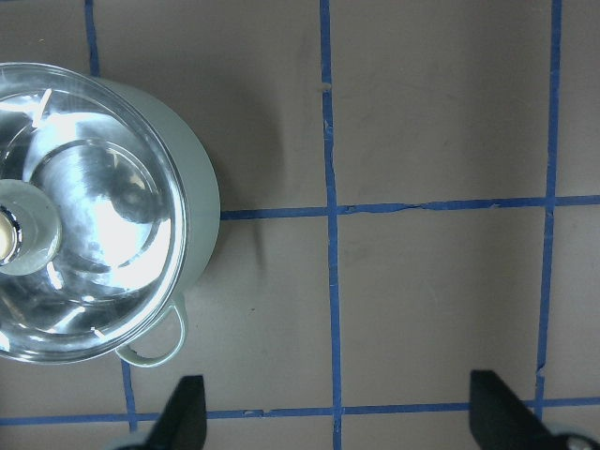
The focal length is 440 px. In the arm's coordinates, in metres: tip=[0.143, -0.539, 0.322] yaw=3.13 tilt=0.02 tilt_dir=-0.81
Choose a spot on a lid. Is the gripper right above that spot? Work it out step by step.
Lid: at (103, 206)
Where the gripper would land: (317, 248)
Error right in the image ≈ -0.214 m
Error up in the image ≈ 0.055 m
Image right, in the arm's axes = (cos(yaw), sin(yaw)) = (cos(3.13), sin(3.13)) = (-1.000, 0.012)
Image up, in the arm's axes = (-sin(yaw), cos(yaw)) = (-0.012, -1.000)
Move = error right × image right + error up × image up = -0.214 × (-1.000, 0.012) + 0.055 × (-0.012, -1.000) = (0.213, -0.058) m
New position = tip + move = (0.143, -0.539) + (0.213, -0.058) = (0.356, -0.597) m
Distance to move = √(0.213² + (-0.058)²) = 0.221 m
Lined up (within 0.02 m)? 0.221 ≥ 0.02, so no
